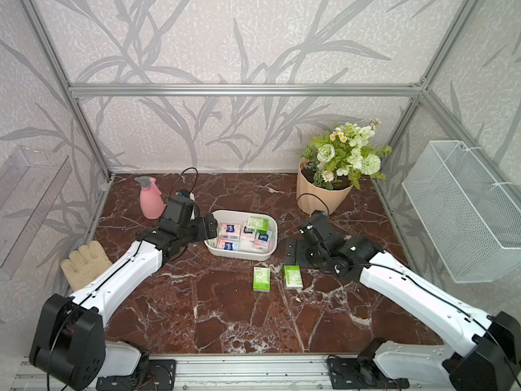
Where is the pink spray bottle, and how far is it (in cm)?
(152, 206), 104.7 cm
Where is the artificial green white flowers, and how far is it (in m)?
(334, 154), 0.897 m
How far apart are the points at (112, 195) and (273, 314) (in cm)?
76.9
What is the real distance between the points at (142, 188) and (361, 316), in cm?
80.8
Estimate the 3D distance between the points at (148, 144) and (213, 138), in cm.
26.6
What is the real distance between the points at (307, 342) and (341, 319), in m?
0.132
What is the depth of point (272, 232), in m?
1.013
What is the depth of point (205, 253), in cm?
98.6
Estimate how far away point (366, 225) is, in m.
1.059
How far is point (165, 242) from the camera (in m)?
0.591
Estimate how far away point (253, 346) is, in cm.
79.9
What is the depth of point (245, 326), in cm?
83.0
